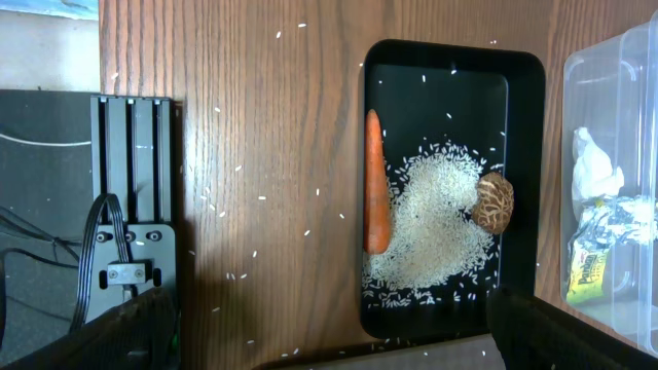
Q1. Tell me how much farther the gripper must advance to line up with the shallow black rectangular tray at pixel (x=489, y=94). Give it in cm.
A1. It's 28.7 cm.

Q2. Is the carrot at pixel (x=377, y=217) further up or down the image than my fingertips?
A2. In the image, the carrot at pixel (x=377, y=217) appears further up.

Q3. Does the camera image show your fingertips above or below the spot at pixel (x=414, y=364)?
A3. In the camera image, the fingertips are above the spot at pixel (x=414, y=364).

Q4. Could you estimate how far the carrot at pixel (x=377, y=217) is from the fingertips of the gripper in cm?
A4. Something like 21.8 cm.

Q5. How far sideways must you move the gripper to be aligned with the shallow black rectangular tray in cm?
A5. My estimate is 16.7 cm right.

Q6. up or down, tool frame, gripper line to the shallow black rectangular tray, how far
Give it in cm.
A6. Moving 0.5 cm up aligns it.

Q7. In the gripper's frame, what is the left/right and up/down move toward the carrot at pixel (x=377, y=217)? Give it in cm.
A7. Shift 4.3 cm right and 9.0 cm down.

